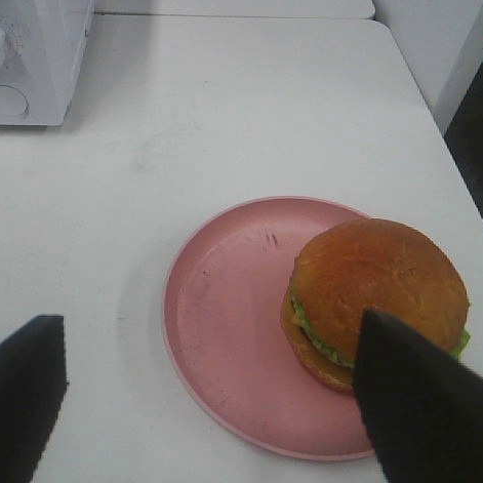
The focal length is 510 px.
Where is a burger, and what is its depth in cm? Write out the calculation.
Position in the image: (374, 298)
Endpoints: (284, 330), (457, 271)
Size in the image = √((457 - 284)² + (330 - 271)²) = 183 px
Actual size ≈ 11.9 cm
Distance from the camera = focal length · actual size / size in the image = 510 · 11.9 / 183 = 33.2 cm
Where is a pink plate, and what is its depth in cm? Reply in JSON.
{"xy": [220, 330], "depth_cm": 38.5}
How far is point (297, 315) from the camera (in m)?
0.341
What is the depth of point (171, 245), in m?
0.441
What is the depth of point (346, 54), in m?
0.643
